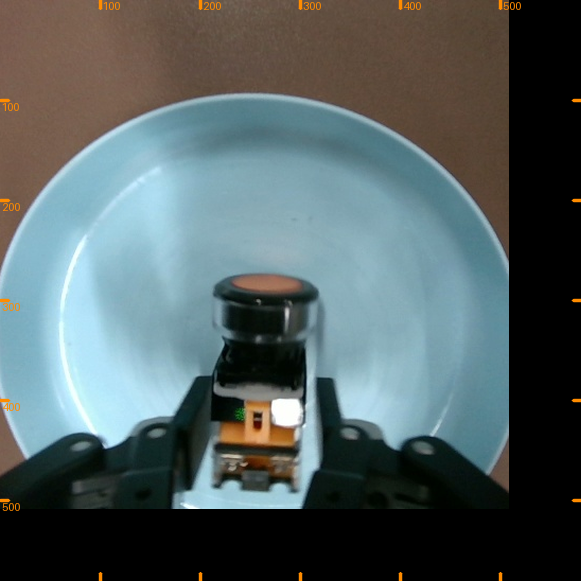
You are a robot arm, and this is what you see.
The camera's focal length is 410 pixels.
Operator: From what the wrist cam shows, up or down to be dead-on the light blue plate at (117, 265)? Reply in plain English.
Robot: Needs to go up.
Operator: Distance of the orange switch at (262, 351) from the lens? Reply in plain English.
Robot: Somewhere near 12.8 cm.
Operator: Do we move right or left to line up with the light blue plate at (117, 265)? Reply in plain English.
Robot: Left, I think.
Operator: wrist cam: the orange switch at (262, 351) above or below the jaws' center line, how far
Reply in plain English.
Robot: 3.7 cm up relative to the gripper axis.
